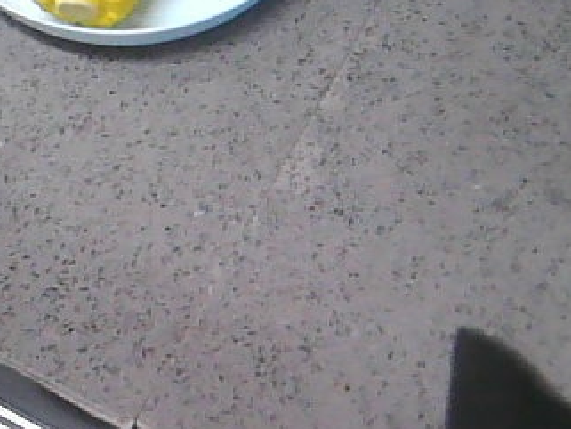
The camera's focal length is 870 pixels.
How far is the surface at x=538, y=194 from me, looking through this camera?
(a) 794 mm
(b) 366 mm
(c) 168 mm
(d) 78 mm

(b) 366 mm

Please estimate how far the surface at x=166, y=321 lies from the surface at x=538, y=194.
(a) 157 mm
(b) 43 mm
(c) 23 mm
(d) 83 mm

(a) 157 mm

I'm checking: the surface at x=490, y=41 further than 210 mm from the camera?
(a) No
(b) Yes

(b) Yes

